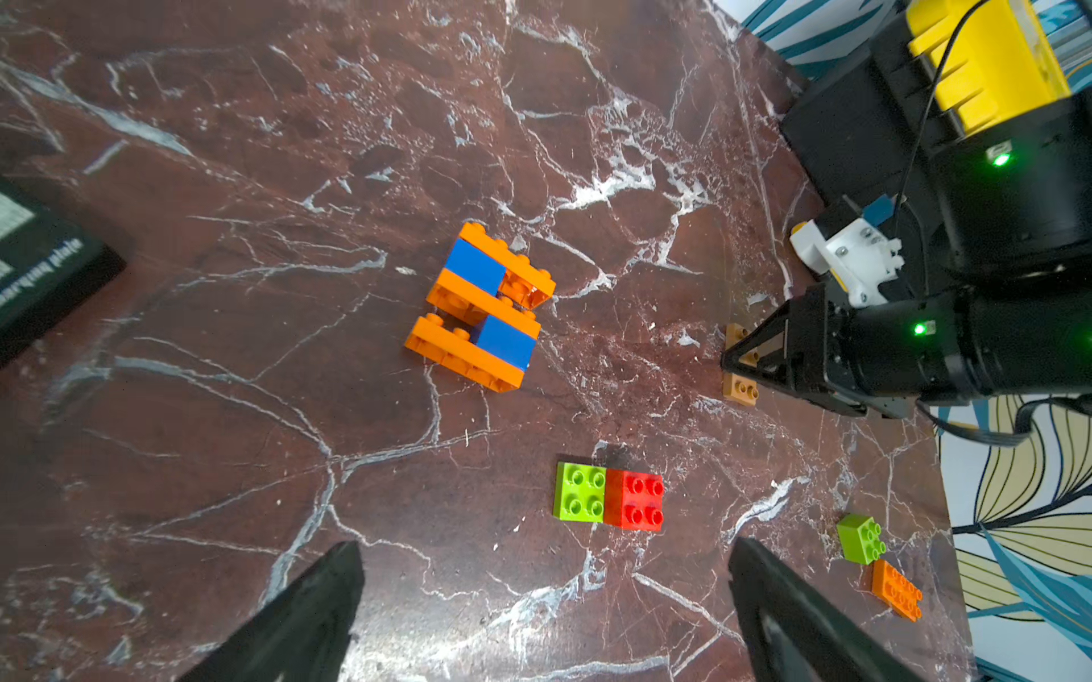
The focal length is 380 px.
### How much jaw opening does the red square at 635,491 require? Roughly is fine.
In reality, the red square at 635,491 is 4 cm wide.

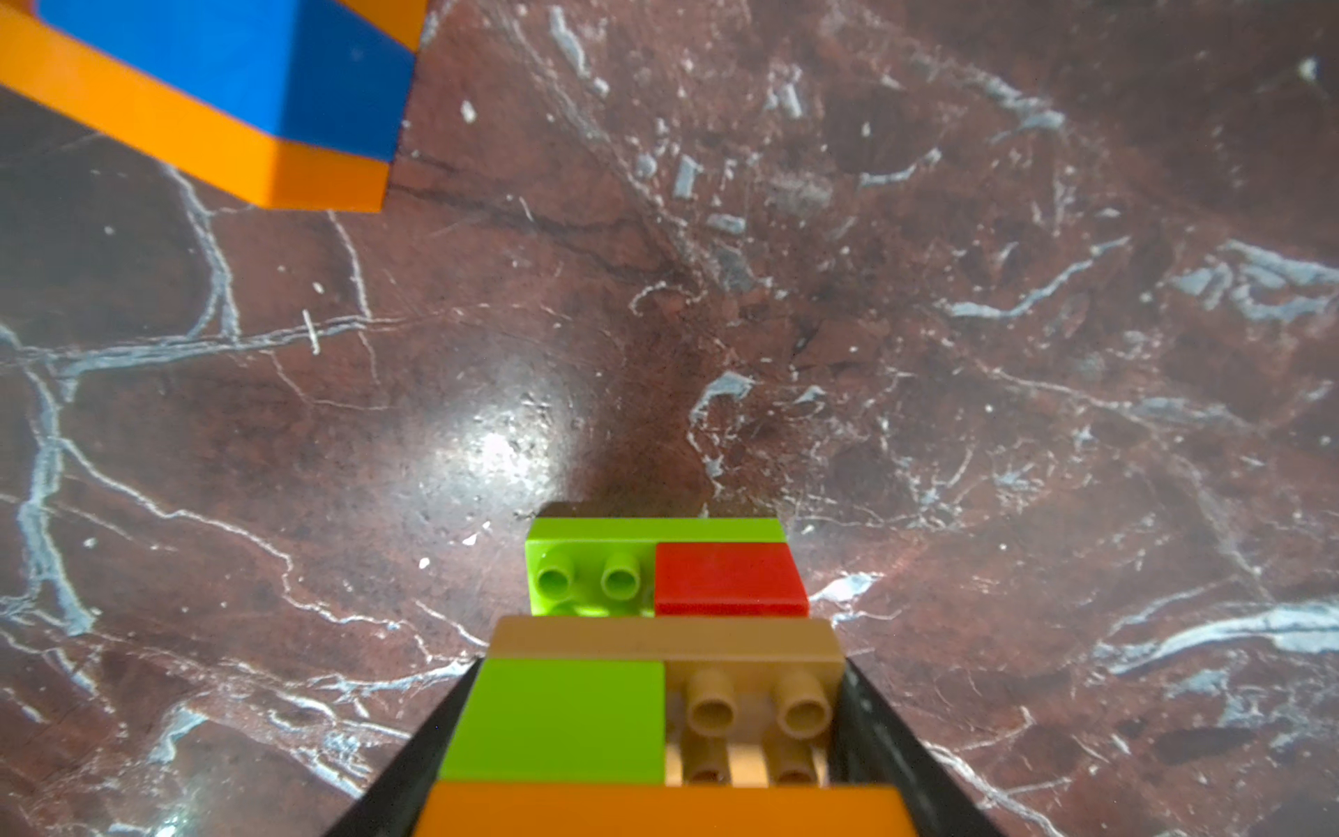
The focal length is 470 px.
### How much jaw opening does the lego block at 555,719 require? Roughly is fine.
In reality, the lego block at 555,719 is 2 cm wide.

